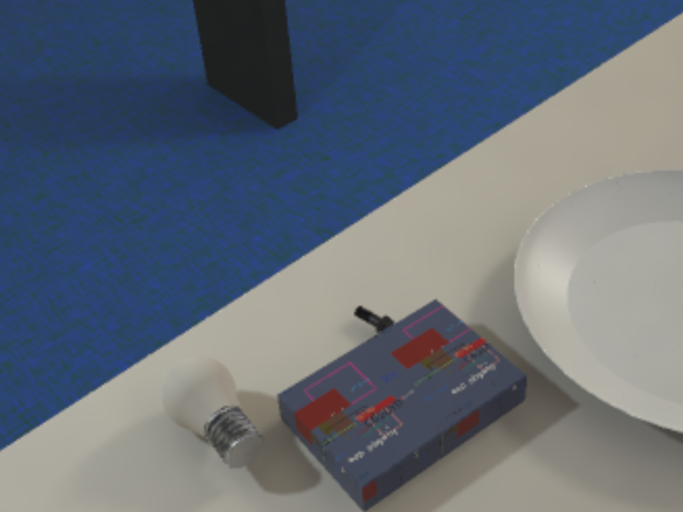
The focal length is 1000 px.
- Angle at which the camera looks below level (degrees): 43
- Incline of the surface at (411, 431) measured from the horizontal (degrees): 0
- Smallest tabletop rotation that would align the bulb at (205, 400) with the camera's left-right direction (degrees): 54
